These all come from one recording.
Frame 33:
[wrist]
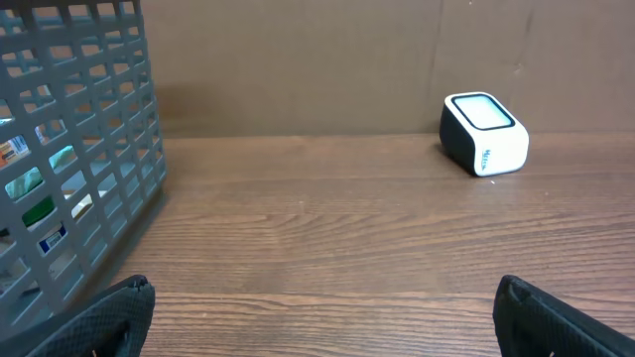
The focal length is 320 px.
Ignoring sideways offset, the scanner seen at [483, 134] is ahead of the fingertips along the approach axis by 359 mm.
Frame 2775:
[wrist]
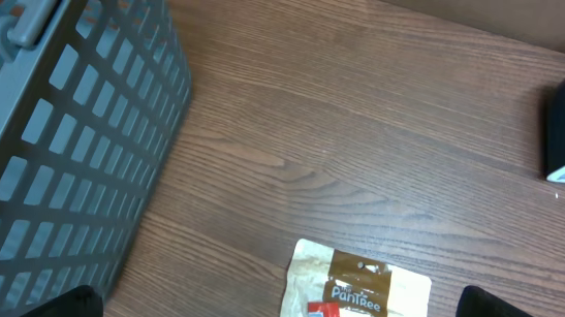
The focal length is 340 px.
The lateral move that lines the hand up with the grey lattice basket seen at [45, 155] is 139 mm left.
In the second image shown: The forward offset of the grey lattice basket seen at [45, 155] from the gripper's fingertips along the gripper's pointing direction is 120 mm.
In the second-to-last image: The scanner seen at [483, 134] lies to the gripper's right.
